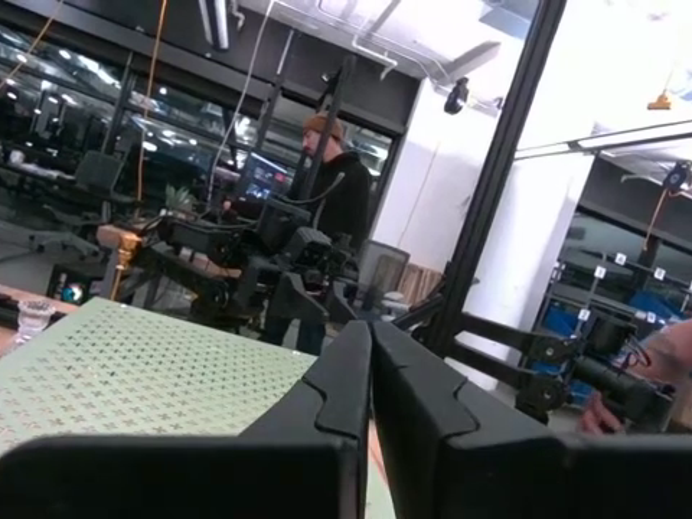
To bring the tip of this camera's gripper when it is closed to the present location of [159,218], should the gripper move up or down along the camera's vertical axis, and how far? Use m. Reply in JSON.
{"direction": "up", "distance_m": 0.095}

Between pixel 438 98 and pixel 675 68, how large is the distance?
1.91m

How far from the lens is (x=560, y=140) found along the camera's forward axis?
374.9cm

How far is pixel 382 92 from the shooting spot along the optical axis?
464.0cm

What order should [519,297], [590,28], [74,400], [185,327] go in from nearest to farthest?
[74,400] < [185,327] < [590,28] < [519,297]

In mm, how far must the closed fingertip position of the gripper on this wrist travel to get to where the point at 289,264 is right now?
552

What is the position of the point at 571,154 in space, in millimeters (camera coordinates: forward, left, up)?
(3763, -1788, 830)

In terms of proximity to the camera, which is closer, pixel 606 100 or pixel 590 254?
pixel 606 100

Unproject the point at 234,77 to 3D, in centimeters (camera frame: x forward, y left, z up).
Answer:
(442.3, 107.1, 174.2)

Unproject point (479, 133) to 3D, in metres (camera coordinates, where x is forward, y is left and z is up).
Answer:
(4.440, -1.249, 1.186)

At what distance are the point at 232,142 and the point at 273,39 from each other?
1.06 metres

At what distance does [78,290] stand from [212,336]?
7.463ft

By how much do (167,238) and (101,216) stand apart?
408.4cm

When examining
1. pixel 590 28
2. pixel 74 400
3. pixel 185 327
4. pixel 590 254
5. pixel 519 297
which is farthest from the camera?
pixel 590 254

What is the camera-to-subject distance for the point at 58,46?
4092 millimetres

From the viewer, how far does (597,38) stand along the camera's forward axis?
3.11 meters

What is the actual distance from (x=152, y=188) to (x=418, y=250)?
8.449 ft

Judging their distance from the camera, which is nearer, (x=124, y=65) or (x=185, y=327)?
(x=185, y=327)

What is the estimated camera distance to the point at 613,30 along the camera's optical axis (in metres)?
3.02

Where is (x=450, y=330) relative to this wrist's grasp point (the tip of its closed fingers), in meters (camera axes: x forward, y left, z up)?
(0.680, -0.169, -0.100)

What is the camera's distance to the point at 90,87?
4.17 metres

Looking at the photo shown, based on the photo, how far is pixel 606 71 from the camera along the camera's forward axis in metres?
3.32

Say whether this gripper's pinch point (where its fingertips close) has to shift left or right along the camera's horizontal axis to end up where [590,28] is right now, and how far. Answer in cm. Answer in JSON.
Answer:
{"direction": "right", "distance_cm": 157.2}

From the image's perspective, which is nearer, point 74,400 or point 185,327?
point 74,400

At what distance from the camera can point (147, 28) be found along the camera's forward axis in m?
4.26

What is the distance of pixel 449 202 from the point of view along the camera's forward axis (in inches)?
175.97

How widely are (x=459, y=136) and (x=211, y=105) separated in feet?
7.79
